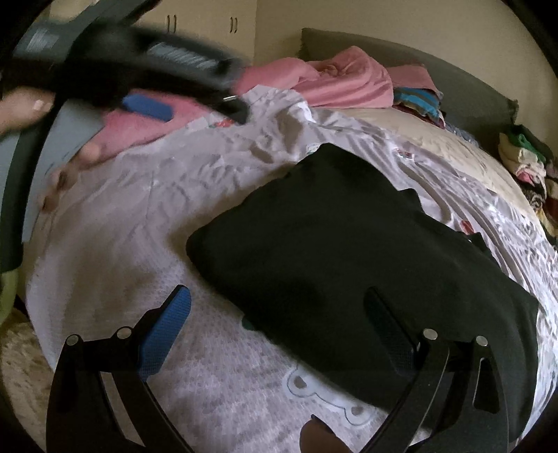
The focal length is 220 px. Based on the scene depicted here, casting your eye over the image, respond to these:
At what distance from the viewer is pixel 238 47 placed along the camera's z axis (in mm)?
1830

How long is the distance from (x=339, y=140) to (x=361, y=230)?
26.7cm

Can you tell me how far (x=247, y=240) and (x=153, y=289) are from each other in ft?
0.297

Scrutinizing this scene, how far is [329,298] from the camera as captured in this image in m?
0.141

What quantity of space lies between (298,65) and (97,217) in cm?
87.5

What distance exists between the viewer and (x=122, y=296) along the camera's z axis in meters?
0.140

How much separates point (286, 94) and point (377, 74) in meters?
0.935

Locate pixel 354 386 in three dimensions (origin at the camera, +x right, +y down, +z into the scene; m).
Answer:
(0.051, 0.105, 0.106)

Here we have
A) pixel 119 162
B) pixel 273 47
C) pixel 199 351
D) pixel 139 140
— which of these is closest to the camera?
pixel 199 351

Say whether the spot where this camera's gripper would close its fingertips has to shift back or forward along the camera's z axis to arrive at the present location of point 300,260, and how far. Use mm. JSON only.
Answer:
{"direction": "forward", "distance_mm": 36}

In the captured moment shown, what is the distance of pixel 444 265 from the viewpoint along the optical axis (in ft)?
0.573

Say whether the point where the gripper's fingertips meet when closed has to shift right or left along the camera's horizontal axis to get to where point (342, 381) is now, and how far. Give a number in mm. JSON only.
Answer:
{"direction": "right", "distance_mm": 42}

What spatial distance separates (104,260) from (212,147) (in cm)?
27.5

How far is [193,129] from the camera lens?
0.438 meters

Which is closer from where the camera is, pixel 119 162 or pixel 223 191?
pixel 223 191

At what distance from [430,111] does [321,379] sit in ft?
5.435

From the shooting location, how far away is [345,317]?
0.444 ft

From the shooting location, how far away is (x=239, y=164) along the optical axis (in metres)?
0.298

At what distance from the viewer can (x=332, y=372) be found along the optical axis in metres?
0.115

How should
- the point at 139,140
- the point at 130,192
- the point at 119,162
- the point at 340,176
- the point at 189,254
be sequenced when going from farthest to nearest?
the point at 139,140 > the point at 119,162 > the point at 130,192 > the point at 340,176 > the point at 189,254

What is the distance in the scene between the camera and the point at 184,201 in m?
0.242

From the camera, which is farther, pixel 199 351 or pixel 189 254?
pixel 189 254

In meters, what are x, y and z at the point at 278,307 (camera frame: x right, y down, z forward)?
(0.001, 0.056, 0.145)

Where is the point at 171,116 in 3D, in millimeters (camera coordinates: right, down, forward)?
(-111, -118, 181)

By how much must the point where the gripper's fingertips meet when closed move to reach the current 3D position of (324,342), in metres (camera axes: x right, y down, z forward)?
(0.031, 0.041, 0.000)

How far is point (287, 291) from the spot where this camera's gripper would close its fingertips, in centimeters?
2.4
